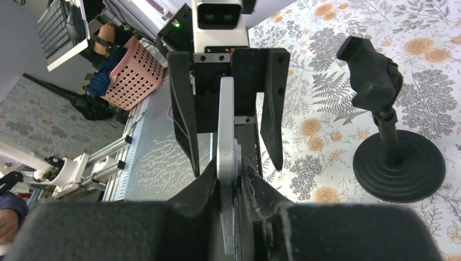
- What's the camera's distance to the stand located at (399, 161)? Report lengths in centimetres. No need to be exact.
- 33 cm
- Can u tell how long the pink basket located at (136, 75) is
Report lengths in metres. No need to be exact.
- 0.26 m
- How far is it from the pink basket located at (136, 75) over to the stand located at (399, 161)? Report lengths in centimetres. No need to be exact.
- 87 cm
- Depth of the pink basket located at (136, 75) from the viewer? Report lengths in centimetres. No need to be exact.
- 90 cm
